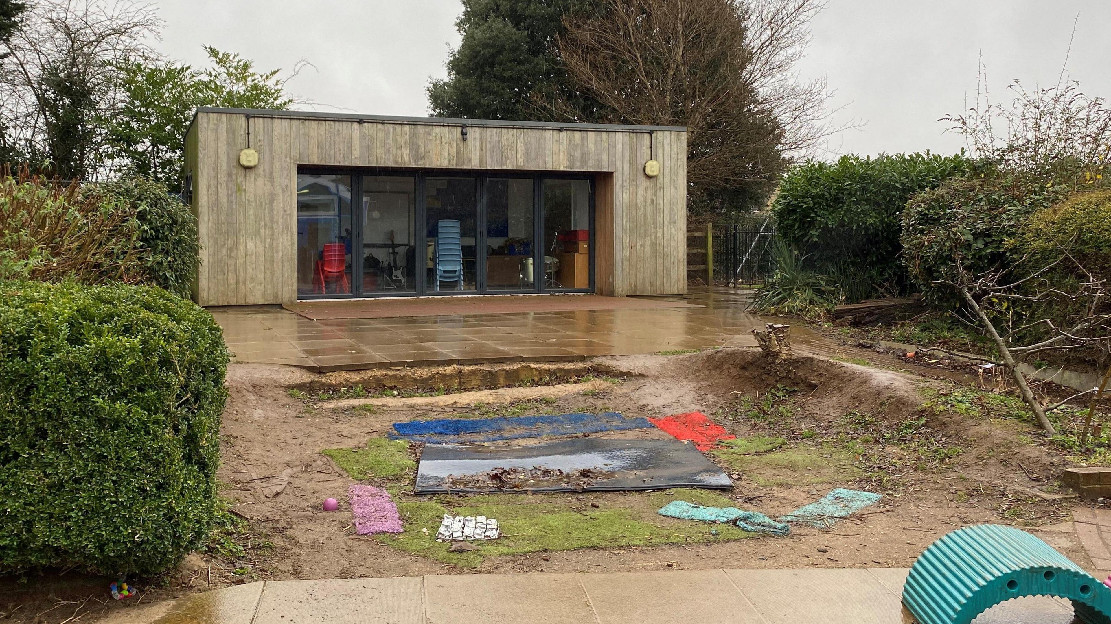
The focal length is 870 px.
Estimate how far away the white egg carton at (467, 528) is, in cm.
381.2
